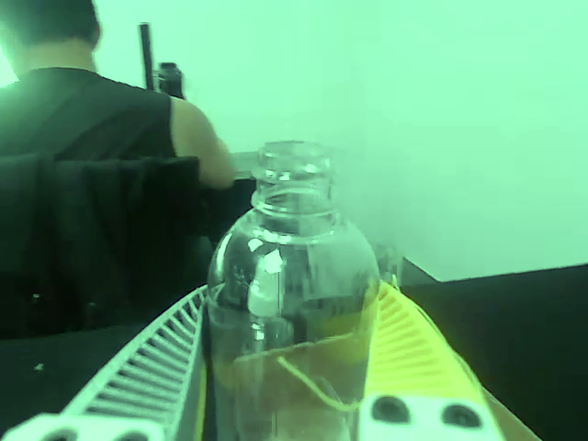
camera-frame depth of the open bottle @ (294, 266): 10 cm.
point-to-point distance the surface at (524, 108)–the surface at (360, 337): 100 cm.
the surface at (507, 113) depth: 98 cm.
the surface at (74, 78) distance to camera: 63 cm.
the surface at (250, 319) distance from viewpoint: 10 cm.
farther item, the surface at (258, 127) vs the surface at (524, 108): The surface at (258, 127).
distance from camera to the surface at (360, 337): 10 cm.
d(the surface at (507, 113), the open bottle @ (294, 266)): 105 cm.
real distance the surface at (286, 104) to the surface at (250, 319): 189 cm.
